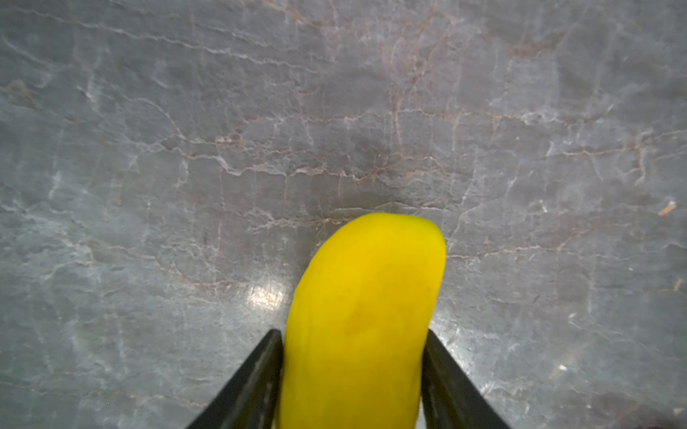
Prompt: Estimate the camera's range to the spot at pixel (555, 354).
Response: 126mm.

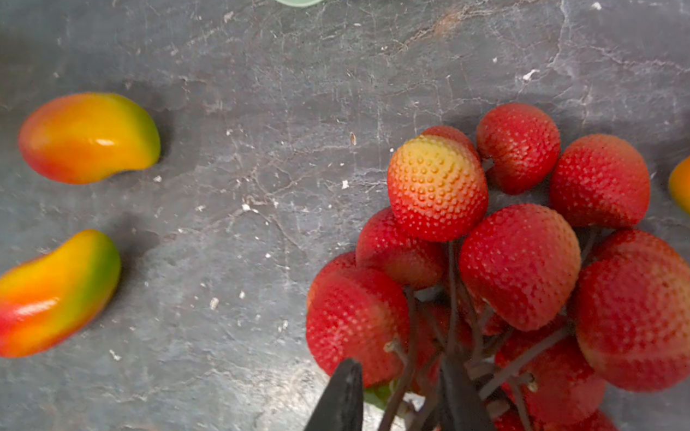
Prompt: Estimate the camera's range to the spot at pixel (42, 346).
Response: 244mm.

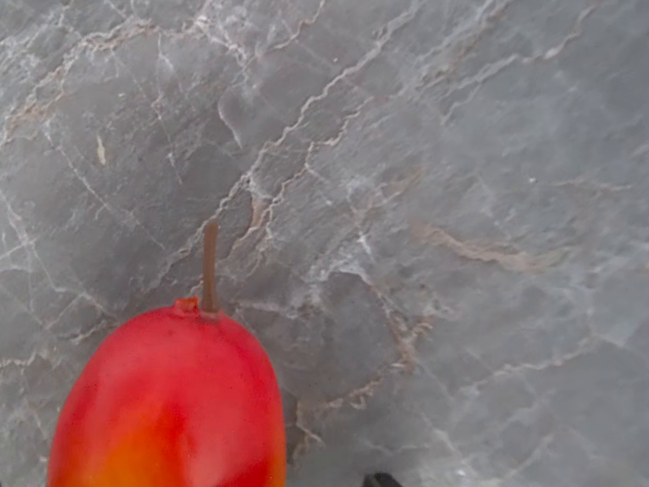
Prompt: Estimate the camera's range to the spot at pixel (526, 419).
Response: 131mm.

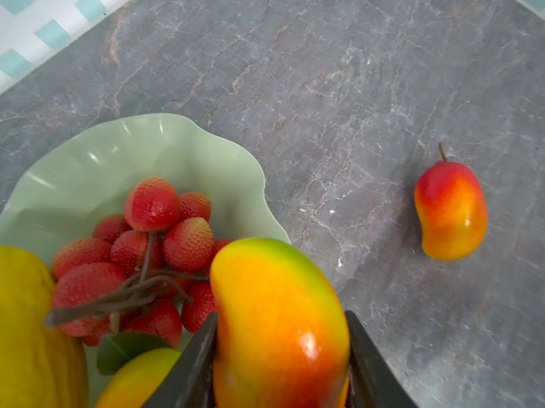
Prompt: Estimate the camera's range to the spot at pixel (225, 96).
Response: 259mm.

